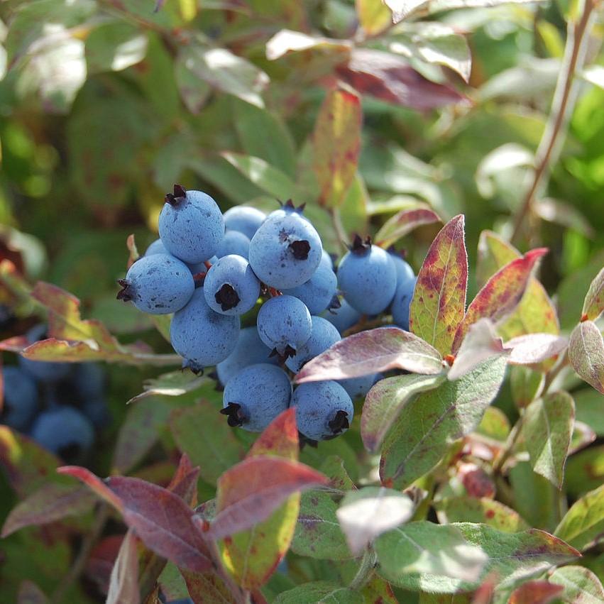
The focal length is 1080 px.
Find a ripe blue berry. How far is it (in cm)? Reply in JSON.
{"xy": [285, 250], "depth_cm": 13.5}
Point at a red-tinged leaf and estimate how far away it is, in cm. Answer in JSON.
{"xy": [372, 355], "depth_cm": 13.4}
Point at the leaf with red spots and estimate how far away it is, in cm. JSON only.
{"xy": [278, 525], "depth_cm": 12.6}
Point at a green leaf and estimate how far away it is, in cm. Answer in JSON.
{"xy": [497, 556], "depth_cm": 13.6}
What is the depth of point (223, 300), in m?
0.14
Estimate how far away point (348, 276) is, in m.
0.15
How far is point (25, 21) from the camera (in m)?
0.18
